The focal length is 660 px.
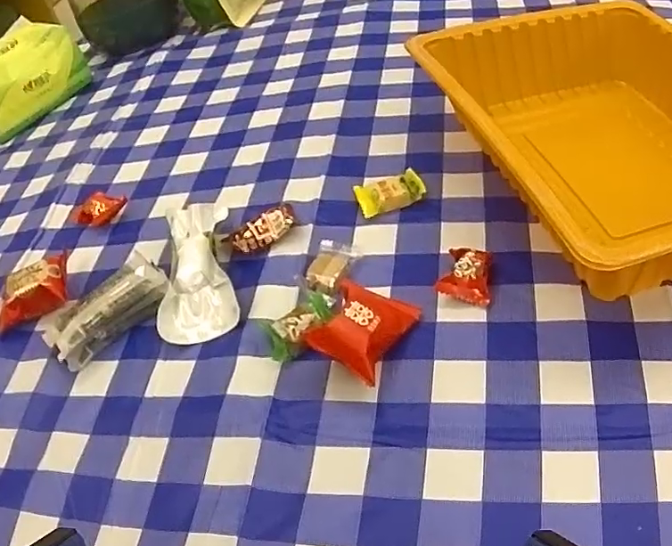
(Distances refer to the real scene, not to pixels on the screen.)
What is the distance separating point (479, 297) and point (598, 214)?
0.369ft

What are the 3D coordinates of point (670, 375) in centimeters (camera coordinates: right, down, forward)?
(17.9, 4.9, 32.2)

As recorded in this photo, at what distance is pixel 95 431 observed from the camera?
366 mm

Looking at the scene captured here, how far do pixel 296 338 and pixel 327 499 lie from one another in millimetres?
98

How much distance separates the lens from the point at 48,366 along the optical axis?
412mm

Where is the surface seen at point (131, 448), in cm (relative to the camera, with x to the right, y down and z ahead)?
(-11.5, 9.6, 35.2)

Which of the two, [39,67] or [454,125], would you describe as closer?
[454,125]

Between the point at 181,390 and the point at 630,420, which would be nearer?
the point at 630,420

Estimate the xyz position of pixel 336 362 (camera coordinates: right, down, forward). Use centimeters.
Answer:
(0.0, 4.9, 36.9)

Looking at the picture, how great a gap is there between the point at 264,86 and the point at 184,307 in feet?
0.986

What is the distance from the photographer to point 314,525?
11.83 inches

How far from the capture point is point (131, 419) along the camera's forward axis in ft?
1.206

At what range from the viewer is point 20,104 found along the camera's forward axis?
0.676m

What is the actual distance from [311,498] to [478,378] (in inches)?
4.26

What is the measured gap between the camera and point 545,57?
1.672ft

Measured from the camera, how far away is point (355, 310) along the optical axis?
357mm

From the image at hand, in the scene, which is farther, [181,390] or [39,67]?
[39,67]

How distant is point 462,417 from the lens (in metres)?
0.330

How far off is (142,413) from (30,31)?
542 millimetres

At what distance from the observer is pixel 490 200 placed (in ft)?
1.451

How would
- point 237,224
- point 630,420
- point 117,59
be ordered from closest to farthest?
point 630,420 → point 237,224 → point 117,59

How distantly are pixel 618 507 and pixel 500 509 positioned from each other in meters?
0.058

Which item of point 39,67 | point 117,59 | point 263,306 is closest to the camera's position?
point 263,306
